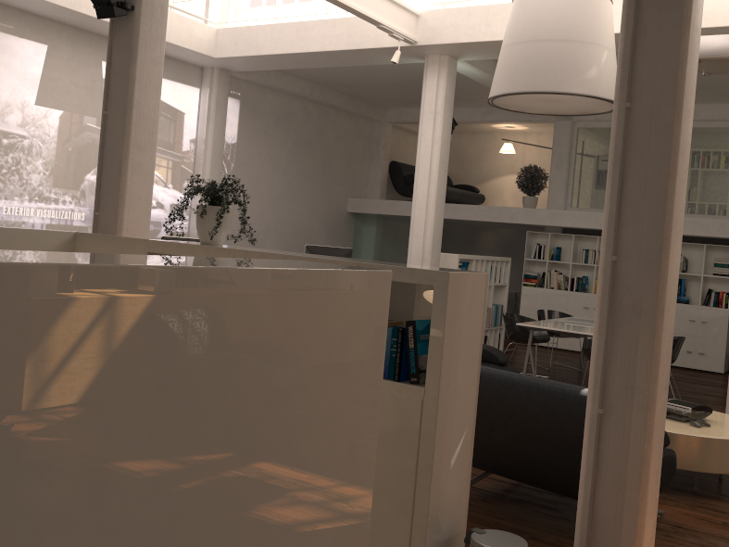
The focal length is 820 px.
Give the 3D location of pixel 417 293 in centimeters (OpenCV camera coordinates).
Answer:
(32, 12, 505)

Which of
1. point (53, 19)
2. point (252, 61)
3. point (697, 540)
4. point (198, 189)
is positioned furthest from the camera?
point (252, 61)

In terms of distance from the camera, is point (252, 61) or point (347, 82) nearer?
point (252, 61)

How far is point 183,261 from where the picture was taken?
296 cm

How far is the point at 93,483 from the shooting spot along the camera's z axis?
2457 millimetres

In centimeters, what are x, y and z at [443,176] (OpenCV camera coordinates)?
(125, -154, 1305)

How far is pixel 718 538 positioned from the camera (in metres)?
6.49

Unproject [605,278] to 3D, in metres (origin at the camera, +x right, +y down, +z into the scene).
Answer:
(1.50, 0.03, 5.20)

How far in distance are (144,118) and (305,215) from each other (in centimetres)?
1115

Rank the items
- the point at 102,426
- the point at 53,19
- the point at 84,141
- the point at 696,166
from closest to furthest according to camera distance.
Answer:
the point at 102,426, the point at 53,19, the point at 84,141, the point at 696,166

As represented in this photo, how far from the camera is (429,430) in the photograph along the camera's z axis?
449cm

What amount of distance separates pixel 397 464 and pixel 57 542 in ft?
8.12

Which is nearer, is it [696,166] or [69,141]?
[69,141]

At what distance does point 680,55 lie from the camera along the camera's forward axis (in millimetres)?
4975

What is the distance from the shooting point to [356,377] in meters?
3.71

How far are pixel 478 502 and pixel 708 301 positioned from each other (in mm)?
11330

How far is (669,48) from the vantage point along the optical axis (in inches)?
197

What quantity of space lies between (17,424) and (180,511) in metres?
0.78

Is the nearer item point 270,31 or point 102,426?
point 102,426

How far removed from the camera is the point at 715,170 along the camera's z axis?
16.9 m

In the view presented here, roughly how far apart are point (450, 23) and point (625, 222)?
298 inches

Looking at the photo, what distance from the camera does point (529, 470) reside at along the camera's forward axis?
6335 millimetres

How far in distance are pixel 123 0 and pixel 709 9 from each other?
7.04m
